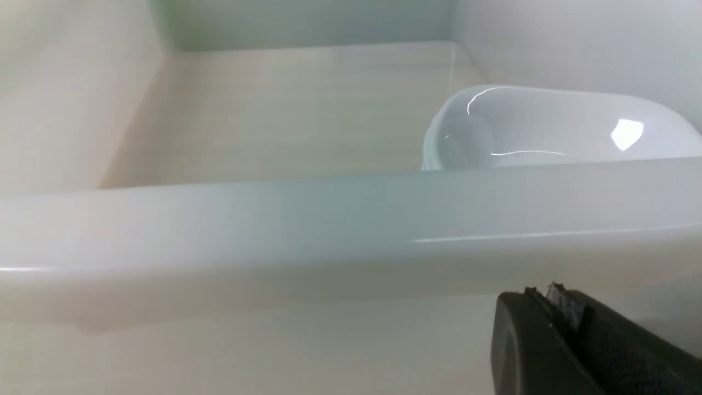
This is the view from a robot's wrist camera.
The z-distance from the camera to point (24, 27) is 12 in.
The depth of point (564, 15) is 15 in.
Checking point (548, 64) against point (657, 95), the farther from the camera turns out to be point (548, 64).
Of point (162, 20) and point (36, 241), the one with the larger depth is point (162, 20).
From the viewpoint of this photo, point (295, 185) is 5 in away.
